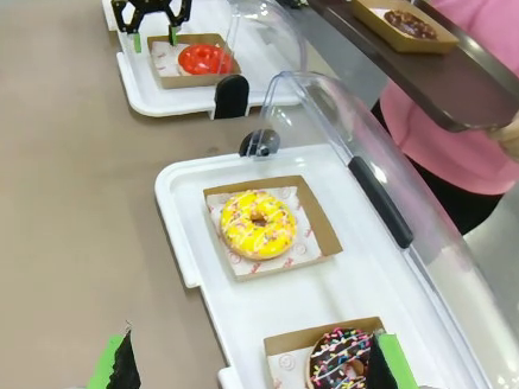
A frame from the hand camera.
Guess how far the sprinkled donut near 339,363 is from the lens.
Roughly 415 mm.
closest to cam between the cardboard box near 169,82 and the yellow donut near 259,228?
The yellow donut.
